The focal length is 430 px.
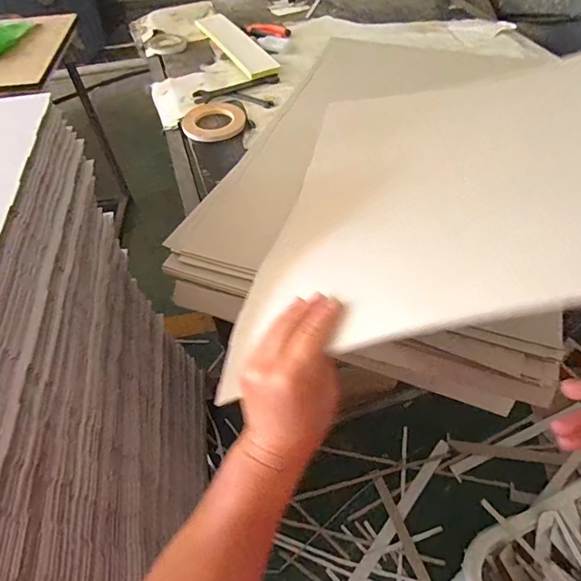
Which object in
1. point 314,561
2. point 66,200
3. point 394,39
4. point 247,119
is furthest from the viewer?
point 314,561

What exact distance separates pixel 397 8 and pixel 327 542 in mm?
1531

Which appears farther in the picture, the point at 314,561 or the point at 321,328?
the point at 314,561

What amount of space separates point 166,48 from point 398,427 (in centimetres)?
129.8

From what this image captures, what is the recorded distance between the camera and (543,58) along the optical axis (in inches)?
39.06

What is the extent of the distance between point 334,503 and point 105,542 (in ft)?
2.869

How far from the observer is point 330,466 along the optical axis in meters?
1.356

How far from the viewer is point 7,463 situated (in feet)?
1.316

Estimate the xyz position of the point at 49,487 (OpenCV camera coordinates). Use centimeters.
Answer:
(-26.1, 21.3, 46.3)

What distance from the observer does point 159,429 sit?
948 millimetres

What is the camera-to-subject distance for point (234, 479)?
313 mm

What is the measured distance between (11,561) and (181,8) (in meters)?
1.340

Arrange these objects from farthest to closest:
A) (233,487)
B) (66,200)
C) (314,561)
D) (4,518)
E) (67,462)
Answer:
(314,561), (66,200), (67,462), (4,518), (233,487)

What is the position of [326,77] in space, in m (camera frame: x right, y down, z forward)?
(0.075, -0.443, 0.890)

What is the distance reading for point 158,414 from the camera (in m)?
0.968

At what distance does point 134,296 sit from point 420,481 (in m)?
1.018

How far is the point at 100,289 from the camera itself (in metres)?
0.716

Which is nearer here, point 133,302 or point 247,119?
point 247,119

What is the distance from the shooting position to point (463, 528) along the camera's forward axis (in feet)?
4.055

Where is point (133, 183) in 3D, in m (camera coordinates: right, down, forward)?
(-0.775, -0.526, 2.111)

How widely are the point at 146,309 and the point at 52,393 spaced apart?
0.535 metres

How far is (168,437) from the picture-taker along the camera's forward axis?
3.247 feet

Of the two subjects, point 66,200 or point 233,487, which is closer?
point 233,487
